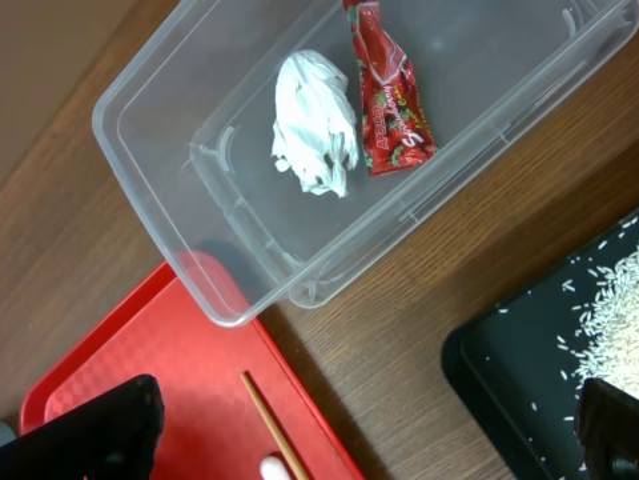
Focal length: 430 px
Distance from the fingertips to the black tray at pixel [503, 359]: 237 millimeters.
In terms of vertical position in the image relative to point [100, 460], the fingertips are further up.
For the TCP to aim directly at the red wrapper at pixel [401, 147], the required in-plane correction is 21 millimeters to the right and 4 millimeters up.
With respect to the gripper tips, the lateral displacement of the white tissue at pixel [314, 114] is 41 millimeters to the left.
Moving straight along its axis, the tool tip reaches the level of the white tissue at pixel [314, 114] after 253 millimeters.
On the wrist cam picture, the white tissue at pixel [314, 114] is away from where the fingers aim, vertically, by 23 millimeters up.
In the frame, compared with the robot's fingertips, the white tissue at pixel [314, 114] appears higher.
